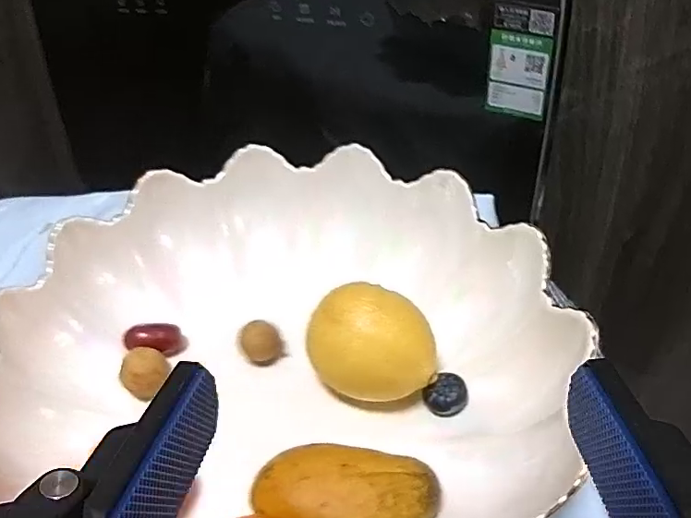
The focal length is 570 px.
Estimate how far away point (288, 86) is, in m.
0.49
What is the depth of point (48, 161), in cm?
69.6
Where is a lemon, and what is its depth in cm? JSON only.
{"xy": [370, 343], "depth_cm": 24.4}
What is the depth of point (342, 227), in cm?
33.3
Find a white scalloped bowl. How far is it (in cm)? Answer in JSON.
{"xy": [252, 242], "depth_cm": 33.2}
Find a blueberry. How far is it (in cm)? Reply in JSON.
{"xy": [447, 396], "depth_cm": 25.8}
